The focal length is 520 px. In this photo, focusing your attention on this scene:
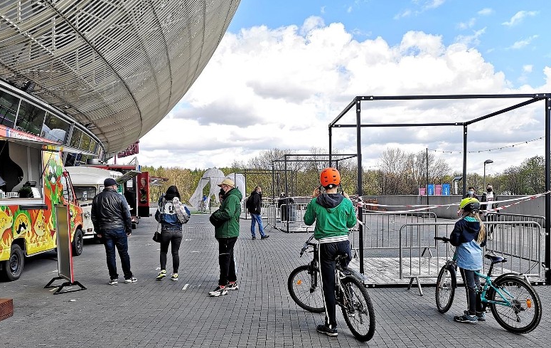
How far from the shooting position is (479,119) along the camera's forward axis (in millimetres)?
11812

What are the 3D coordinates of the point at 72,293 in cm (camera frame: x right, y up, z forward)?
(-335, -197, 849)

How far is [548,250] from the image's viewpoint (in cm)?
854

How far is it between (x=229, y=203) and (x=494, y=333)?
421 cm

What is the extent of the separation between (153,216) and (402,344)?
113ft

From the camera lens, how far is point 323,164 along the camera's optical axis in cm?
3856

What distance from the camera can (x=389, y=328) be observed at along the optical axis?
617cm

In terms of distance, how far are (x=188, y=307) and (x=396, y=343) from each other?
3.12 m

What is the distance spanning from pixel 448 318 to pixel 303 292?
6.20 ft

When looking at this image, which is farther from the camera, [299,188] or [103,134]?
[299,188]

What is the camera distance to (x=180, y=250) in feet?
48.7

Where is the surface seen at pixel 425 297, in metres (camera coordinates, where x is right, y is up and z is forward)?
(2.28, -1.87, 7.93)

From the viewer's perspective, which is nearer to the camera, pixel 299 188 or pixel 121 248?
pixel 121 248

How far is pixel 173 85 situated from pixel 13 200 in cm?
2031

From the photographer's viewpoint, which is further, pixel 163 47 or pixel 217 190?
pixel 217 190

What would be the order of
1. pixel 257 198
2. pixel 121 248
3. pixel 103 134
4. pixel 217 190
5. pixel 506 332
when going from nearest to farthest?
pixel 506 332
pixel 121 248
pixel 257 198
pixel 103 134
pixel 217 190

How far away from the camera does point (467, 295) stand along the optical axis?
6442 mm

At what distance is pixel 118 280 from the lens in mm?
9632

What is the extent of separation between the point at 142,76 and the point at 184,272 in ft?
43.8

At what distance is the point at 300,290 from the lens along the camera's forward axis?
7.15 meters

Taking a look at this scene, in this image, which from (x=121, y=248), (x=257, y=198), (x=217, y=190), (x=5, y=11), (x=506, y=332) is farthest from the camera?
(x=217, y=190)

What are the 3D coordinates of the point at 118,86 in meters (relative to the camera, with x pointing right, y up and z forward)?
(-6.31, 3.51, 20.78)

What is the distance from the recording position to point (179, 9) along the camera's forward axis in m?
17.7
